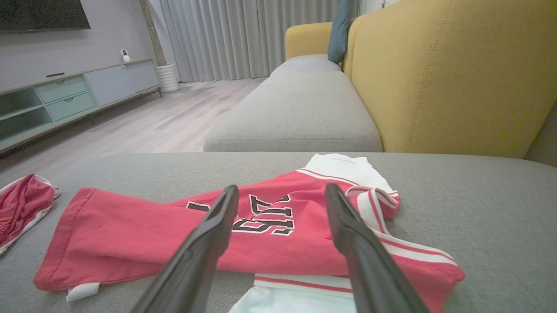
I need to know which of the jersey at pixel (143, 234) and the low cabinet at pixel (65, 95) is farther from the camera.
low cabinet
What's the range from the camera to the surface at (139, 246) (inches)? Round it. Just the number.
9
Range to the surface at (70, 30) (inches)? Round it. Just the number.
80
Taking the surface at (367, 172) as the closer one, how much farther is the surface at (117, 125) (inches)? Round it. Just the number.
68
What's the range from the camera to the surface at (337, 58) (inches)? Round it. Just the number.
67
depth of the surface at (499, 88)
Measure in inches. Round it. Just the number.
16
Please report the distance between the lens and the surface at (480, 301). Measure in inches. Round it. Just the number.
7
